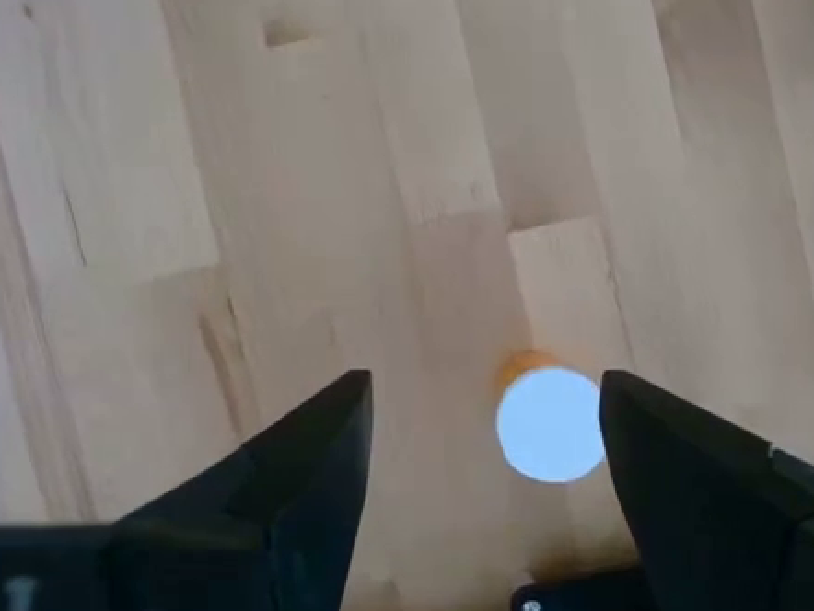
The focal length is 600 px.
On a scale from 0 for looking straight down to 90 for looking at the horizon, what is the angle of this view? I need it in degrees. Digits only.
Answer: 7
